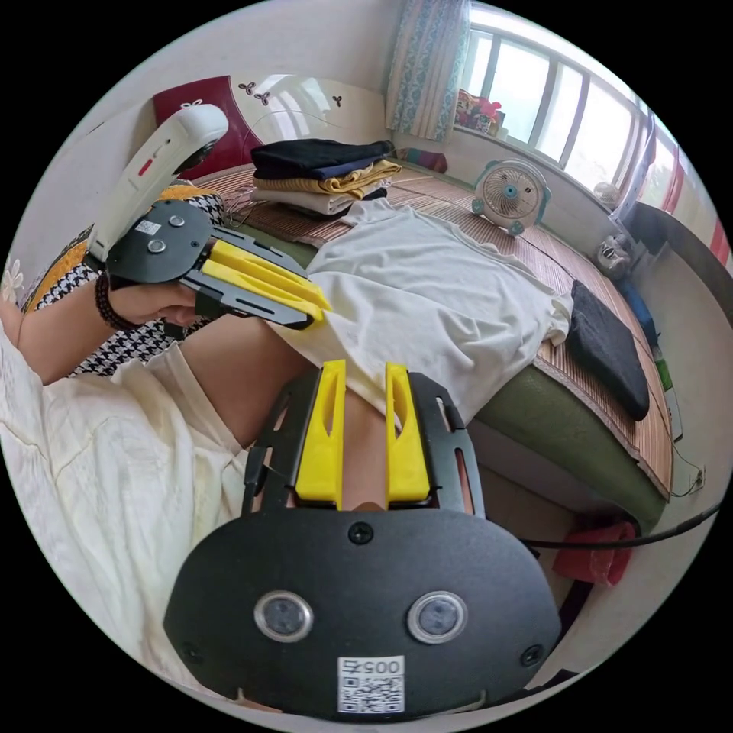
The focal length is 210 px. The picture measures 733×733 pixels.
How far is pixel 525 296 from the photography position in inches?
16.97

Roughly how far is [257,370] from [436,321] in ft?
0.817

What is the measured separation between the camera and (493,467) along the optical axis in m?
0.713

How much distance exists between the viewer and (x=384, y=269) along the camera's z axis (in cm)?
40.7

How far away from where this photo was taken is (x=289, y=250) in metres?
0.443

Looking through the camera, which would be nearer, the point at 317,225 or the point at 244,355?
the point at 244,355

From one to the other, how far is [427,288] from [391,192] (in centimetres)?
67.4

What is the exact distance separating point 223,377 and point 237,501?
0.131m

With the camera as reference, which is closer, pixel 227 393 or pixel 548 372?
pixel 227 393

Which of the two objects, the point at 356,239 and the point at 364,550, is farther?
the point at 356,239

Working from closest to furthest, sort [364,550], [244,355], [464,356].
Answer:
[364,550], [244,355], [464,356]

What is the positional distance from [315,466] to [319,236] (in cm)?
52.4

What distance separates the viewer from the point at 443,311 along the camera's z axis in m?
0.315

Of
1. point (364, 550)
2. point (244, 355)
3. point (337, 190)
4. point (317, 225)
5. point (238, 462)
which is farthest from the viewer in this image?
point (317, 225)

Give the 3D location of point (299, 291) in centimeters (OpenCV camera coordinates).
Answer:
(-6.0, -6.9, 17.3)

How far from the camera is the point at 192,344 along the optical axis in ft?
0.686

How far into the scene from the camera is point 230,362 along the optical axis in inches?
8.41

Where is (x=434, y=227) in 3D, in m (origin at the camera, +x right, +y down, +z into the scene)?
(0.198, -0.431, 0.545)

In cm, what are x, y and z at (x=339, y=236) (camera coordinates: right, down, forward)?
(-6.9, -31.8, 44.9)

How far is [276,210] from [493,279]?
0.662 m

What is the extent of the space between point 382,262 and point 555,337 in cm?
40.4

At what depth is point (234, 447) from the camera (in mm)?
197

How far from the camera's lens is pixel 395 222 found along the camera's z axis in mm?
519
